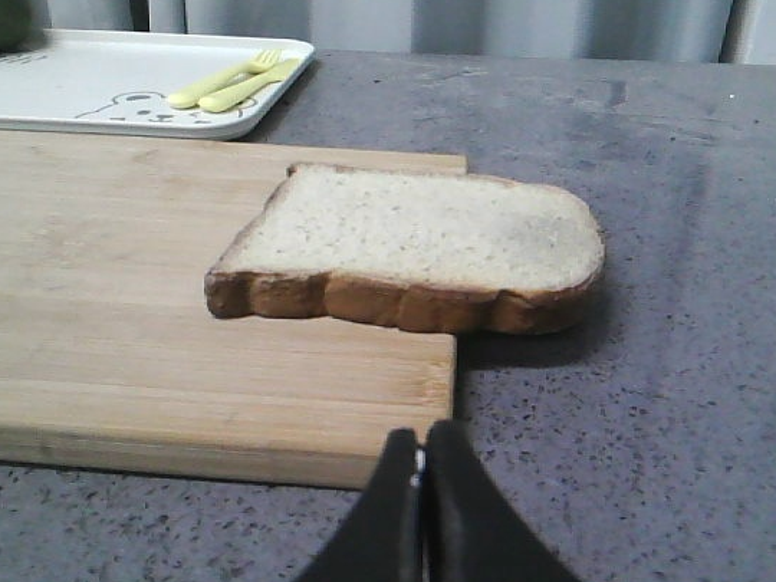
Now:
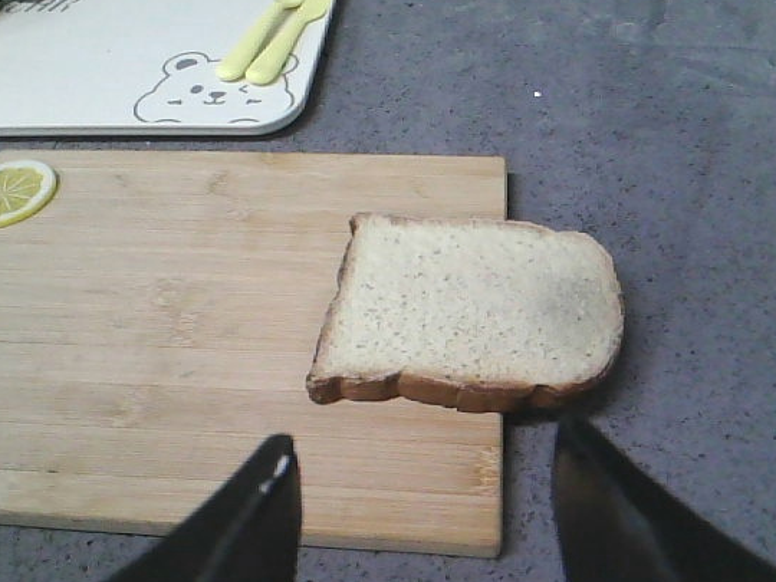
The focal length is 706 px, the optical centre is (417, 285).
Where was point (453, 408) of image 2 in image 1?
[393, 328]
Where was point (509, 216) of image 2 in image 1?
hidden
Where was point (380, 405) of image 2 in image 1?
[299, 323]
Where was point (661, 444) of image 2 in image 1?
[658, 389]
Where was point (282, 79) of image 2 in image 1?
[236, 111]
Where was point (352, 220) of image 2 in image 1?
[291, 167]
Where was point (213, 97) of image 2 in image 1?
[160, 117]
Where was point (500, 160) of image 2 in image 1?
[461, 157]
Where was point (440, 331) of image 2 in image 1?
[383, 245]
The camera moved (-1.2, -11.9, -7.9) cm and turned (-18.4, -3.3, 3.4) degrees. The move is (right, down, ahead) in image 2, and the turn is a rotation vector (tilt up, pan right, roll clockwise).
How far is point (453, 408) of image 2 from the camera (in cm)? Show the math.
In image 1: (393, 328)
Lens distortion: small
With the camera's turn undone = (393, 328) rotated by (18.4, 3.3, -3.4) degrees = (430, 97)
Parallax in y = 97 - 408 = -311 px
Pixels from centre = 97 - 285 = -188 px
Depth = (focal length · move down - pixels from centre · move ahead) / parallax = (706 · (-11.9) - (-188) · (-7.9)) / (-311) = (-8401.4 - 1485.2) / (-311) = -9886.6 / (-311) = 31.8 cm
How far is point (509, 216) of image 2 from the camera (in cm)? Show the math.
In image 1: hidden, so can't triangulate
Estimated depth ≈ 42.3 cm
